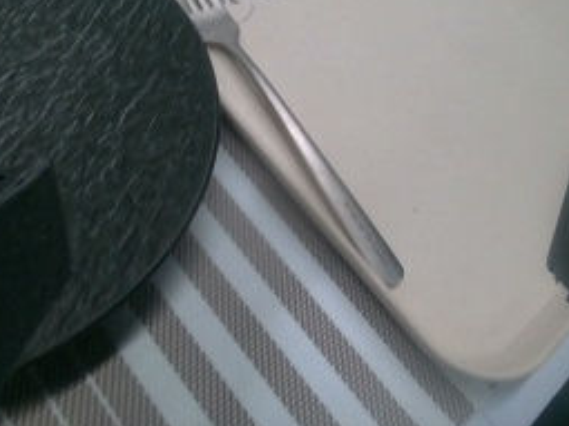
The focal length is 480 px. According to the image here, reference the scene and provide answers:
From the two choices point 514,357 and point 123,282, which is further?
point 514,357

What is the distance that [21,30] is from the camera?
0.194 metres

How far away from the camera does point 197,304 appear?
0.172 m

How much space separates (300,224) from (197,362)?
0.067m

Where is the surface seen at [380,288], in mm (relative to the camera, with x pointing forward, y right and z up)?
(181, 36, -28)

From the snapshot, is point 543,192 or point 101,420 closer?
point 101,420

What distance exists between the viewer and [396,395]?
0.567ft

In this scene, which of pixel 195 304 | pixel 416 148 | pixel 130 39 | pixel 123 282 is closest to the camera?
pixel 123 282

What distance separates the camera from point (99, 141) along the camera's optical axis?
17.6cm

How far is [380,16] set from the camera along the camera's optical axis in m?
0.258

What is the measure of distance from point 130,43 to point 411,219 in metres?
0.138

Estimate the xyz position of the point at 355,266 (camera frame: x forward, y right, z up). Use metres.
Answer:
(0.185, 0.027, -0.021)

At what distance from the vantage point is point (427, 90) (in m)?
0.241

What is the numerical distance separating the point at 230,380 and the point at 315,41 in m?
0.167

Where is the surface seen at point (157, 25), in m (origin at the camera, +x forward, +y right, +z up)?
(0.201, -0.053, 0.078)

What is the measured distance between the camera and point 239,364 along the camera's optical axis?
6.53 inches

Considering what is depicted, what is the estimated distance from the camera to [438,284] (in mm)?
197

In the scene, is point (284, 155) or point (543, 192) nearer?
point (284, 155)

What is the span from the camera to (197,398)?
0.519 feet

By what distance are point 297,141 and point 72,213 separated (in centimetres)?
9.6

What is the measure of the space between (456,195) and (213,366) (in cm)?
13.0

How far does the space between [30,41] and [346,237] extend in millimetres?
150

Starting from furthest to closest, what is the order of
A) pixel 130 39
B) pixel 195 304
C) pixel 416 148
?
pixel 416 148
pixel 130 39
pixel 195 304
